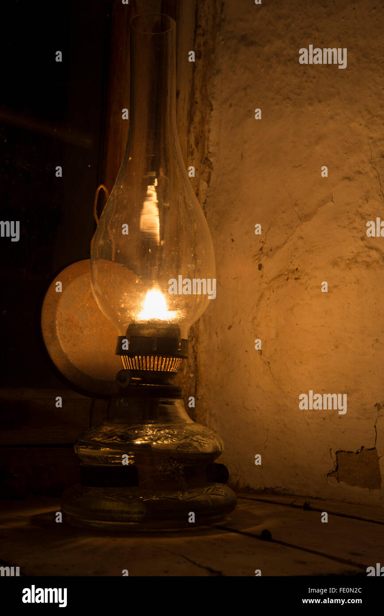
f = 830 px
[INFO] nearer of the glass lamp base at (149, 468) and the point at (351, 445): the glass lamp base at (149, 468)
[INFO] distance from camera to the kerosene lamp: 58.7 centimeters
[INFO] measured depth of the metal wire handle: 72.6 centimeters
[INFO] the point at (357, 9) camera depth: 67.7 centimeters
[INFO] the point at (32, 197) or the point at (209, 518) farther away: the point at (32, 197)
